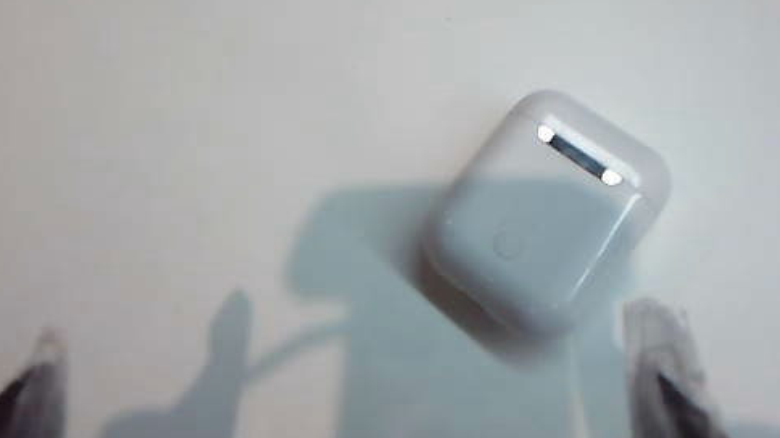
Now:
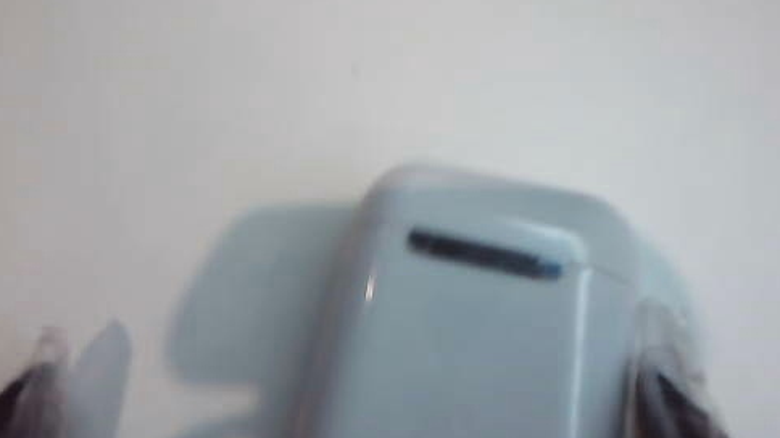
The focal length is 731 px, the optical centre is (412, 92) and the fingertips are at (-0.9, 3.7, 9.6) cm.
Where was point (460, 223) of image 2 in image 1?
[568, 131]
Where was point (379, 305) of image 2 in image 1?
[509, 160]
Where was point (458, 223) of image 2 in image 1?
[568, 131]
